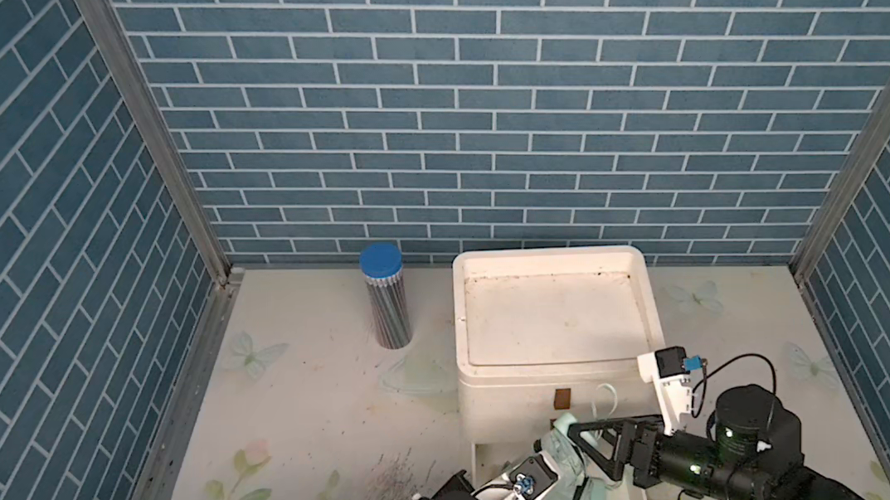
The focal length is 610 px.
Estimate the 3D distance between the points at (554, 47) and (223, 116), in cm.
55.1
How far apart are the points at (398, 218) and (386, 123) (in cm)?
21.0
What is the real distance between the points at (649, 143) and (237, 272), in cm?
84.0
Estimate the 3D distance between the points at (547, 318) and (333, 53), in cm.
52.4
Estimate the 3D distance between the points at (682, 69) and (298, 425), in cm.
83.7
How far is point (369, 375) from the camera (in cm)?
107.4
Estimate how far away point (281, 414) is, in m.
1.03
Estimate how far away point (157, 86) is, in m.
0.97
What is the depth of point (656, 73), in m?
0.95
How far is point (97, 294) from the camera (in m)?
0.88
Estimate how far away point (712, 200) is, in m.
1.15
